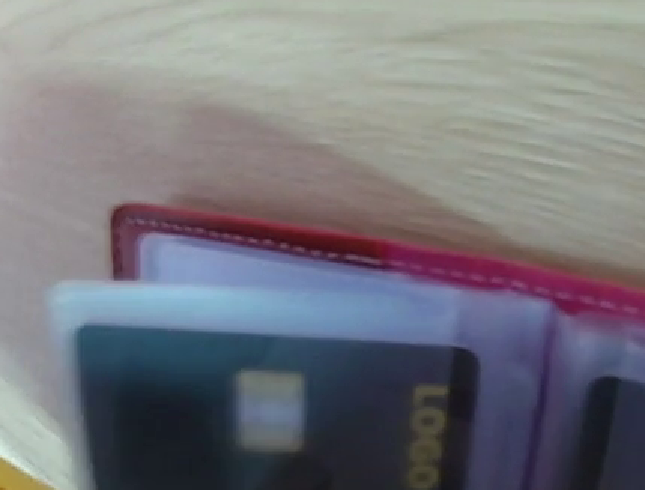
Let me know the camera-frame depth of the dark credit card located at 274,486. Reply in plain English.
I'd say 3.1 inches.
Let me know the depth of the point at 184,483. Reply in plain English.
I'd say 3.2 inches.
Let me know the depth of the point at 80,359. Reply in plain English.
I'd say 3.0 inches.
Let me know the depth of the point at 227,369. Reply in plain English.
I'd say 3.0 inches.
